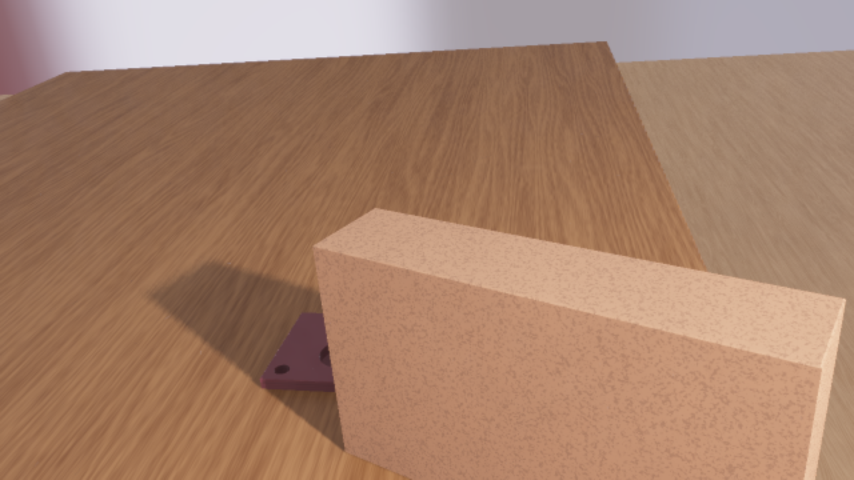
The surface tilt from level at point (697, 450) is 90°.
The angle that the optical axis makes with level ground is 25°.
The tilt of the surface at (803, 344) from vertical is 90°.
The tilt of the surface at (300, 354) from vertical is 90°.
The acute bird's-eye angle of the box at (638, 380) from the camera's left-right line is 34°.
